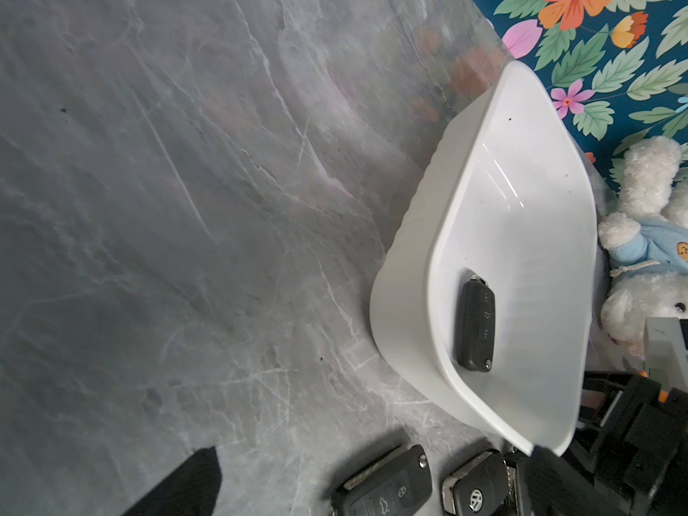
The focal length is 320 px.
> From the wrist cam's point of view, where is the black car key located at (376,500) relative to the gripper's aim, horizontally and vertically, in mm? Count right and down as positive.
(-1, 85)
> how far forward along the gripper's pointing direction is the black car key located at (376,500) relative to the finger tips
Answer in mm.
40
